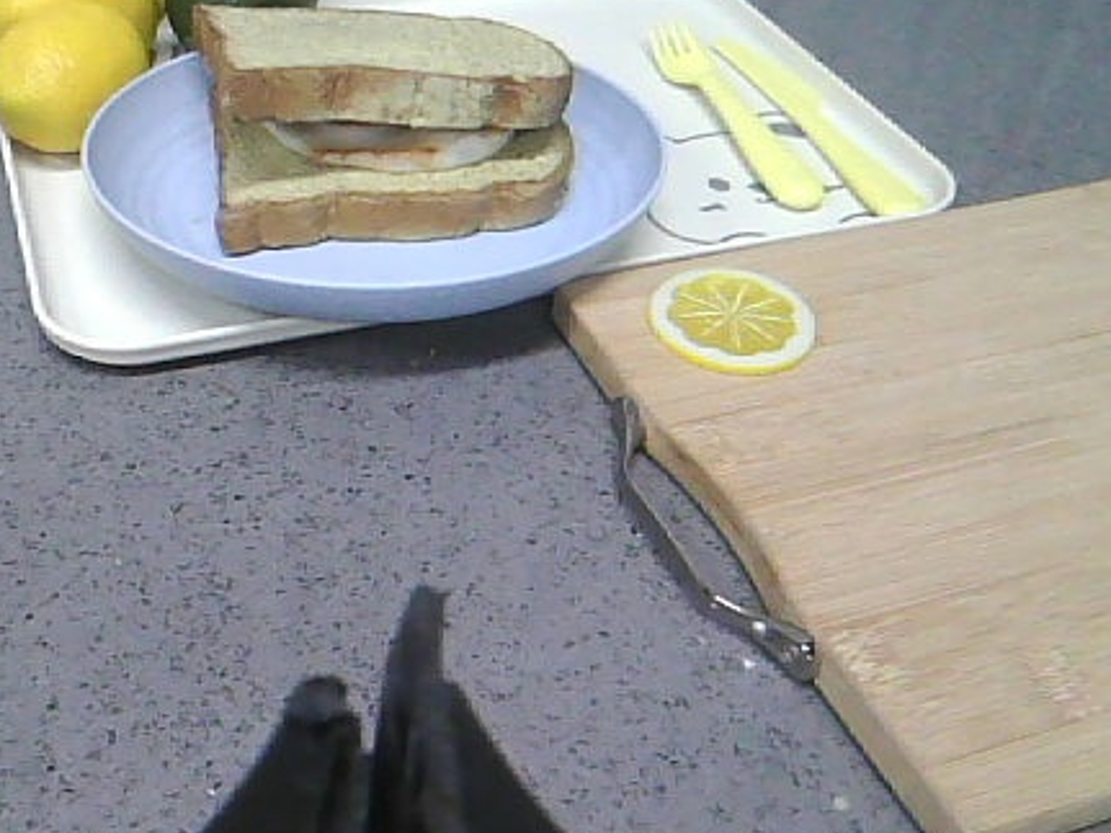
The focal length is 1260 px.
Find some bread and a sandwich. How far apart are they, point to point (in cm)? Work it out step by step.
Bread: pixel (426, 70), depth ≈ 45.3 cm
Sandwich: pixel (364, 122), depth ≈ 47.3 cm
Gap in the image plane ≈ 2.6 cm
Depth gap = 47.3 - 45.3 = 2.0 cm
Straight-line distance = √(gap in the image plane² + depth gap²) = √(2.6² + 2.0²) = 3.3 cm
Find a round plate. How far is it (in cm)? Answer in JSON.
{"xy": [150, 156], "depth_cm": 52.0}
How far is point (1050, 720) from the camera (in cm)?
33.6
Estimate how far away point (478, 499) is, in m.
0.408
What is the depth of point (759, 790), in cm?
33.5
